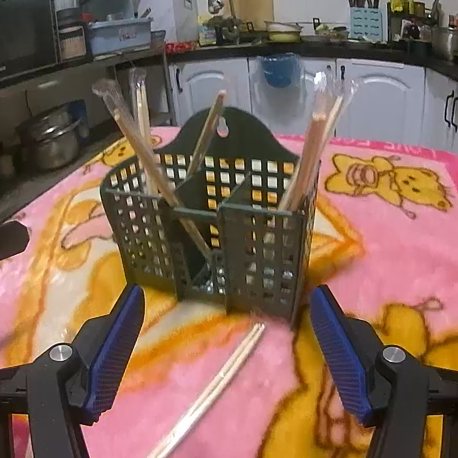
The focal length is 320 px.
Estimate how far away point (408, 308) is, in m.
0.242
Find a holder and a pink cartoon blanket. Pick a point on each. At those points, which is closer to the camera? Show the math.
Holder: pixel (260, 245), depth ≈ 22.9 cm
Pink cartoon blanket: pixel (228, 438), depth ≈ 17.4 cm
Comparison: 17.4 < 22.9
Closer to the camera: pink cartoon blanket
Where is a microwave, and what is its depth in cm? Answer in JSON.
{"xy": [23, 44], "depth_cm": 72.4}
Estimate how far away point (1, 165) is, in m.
0.970
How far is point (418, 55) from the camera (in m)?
1.084
